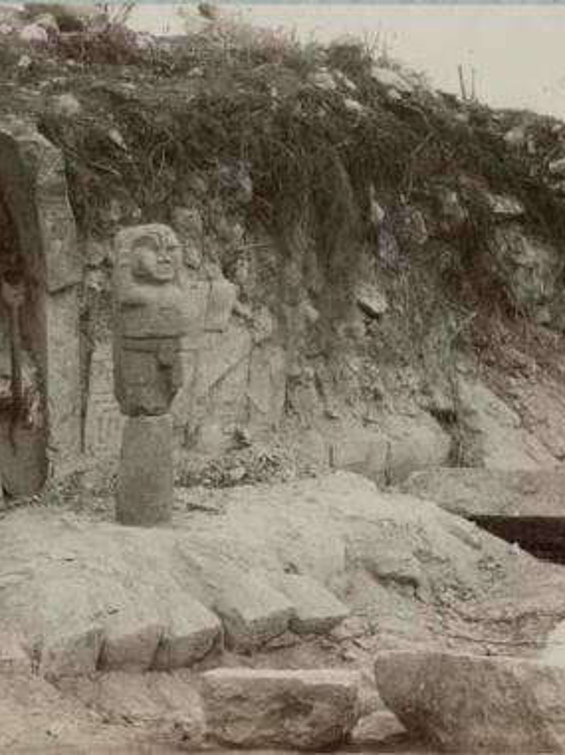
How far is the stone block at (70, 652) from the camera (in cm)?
651.6
